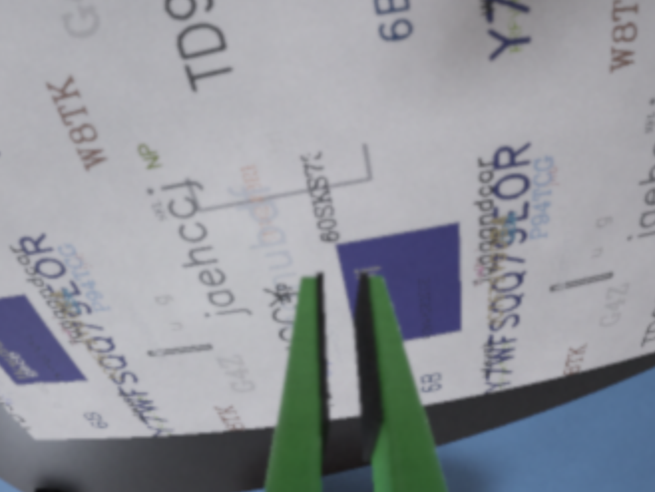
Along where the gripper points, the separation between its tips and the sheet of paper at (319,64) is three centimetres.
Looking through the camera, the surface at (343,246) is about fifteen centimetres away.
